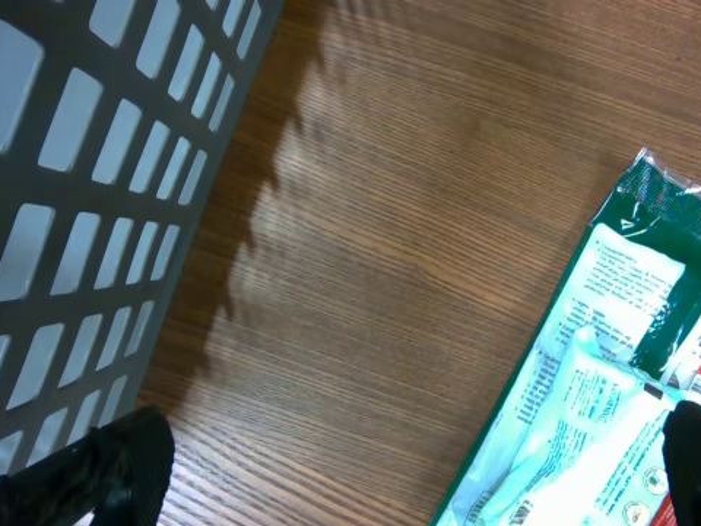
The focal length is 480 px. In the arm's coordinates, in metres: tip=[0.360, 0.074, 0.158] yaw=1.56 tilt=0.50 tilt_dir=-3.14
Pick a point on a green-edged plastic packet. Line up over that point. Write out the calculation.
Green-edged plastic packet: at (695, 298)
Where the gripper would land: (418, 336)
Offset right in the image ~ 0.150 m
Offset up in the image ~ 0.024 m
Image right, in the arm's axes = (cos(yaw), sin(yaw)) = (cos(1.56), sin(1.56)) = (0.011, 1.000)
Image up, in the arm's axes = (-sin(yaw), cos(yaw)) = (-1.000, 0.011)
Move = offset right * image right + offset up * image up = 0.150 * (0.011, 1.000) + 0.024 * (-1.000, 0.011) = (-0.022, 0.150) m
New position = tip + move = (0.360, 0.074) + (-0.022, 0.150) = (0.338, 0.224) m
Length of the move = sqrt((-0.022)**2 + 0.150**2) = 0.152 m
Lined up before moving (within 0.02 m)? 0.152 >= 0.02, so no
